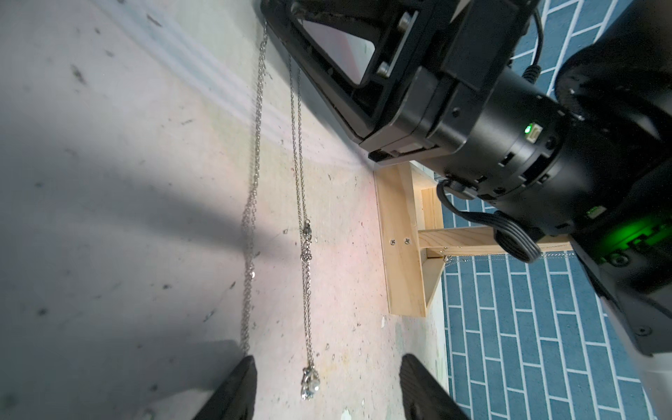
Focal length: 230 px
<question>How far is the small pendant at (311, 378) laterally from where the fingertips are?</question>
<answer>Left 0.01m</answer>
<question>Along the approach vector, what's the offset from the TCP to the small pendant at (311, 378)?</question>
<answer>0.02m</answer>
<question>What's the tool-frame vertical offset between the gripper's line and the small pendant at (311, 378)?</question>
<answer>Down 0.05m</answer>
